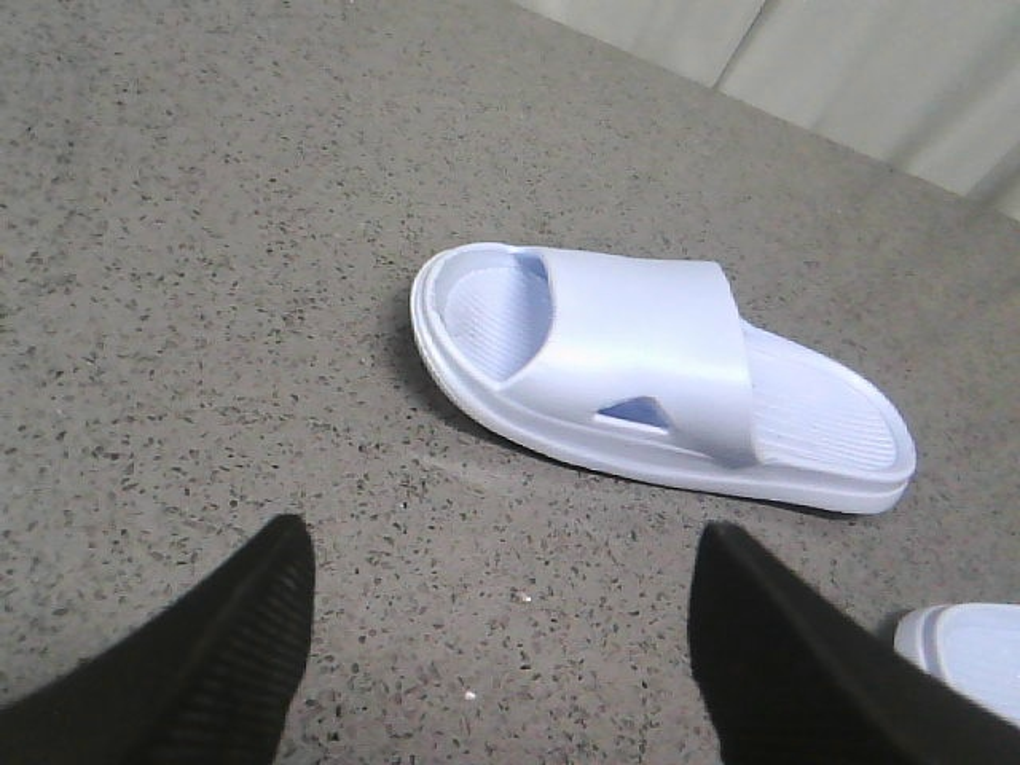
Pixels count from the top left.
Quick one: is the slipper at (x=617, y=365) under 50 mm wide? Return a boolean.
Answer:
False
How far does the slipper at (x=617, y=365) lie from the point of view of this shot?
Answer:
280 mm
